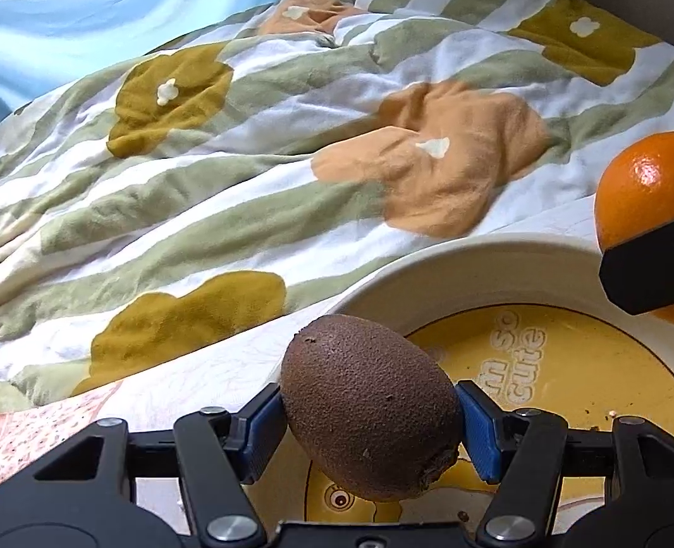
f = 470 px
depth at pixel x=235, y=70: 675 mm
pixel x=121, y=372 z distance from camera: 478 mm
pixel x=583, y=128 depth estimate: 506 mm
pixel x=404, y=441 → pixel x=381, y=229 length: 381 mm
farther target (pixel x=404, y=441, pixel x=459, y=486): pixel x=459, y=486
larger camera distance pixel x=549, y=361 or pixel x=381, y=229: pixel x=381, y=229
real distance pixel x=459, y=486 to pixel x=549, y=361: 63 mm
